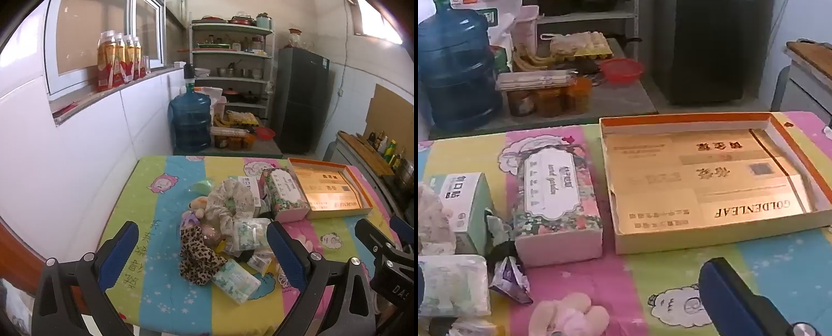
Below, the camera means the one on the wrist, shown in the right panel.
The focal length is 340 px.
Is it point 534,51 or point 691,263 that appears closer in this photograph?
point 691,263

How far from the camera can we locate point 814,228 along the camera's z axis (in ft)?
1.283

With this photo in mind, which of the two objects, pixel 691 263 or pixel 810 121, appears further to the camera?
pixel 810 121

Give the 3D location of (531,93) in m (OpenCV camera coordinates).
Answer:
(-0.310, -0.251, 1.087)

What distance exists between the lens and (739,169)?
465 millimetres

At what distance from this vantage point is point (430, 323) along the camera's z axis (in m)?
0.250

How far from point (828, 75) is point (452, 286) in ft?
3.918

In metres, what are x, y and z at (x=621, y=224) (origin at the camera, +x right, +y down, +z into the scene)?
(-0.003, 0.064, 0.386)

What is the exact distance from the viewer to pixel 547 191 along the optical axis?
0.347 meters

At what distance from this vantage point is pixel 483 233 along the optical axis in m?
0.335

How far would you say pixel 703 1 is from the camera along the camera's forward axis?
5.924 ft

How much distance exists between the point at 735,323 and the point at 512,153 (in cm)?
45.5

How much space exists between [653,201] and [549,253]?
148 mm

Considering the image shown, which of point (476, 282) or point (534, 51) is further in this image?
point (534, 51)

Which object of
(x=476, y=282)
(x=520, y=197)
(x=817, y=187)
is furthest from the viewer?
(x=817, y=187)

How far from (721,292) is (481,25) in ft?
3.509

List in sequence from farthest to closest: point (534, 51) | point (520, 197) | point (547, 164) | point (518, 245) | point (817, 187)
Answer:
1. point (534, 51)
2. point (817, 187)
3. point (547, 164)
4. point (520, 197)
5. point (518, 245)

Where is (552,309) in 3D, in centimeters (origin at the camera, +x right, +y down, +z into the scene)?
(-5.9, 12.4, 27.2)

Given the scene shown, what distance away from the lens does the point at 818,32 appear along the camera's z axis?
160.0 cm

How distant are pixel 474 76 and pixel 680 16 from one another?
4.407 feet

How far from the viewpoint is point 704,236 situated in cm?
35.6

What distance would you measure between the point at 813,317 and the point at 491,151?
19.43 inches

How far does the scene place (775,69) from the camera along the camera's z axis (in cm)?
210.9
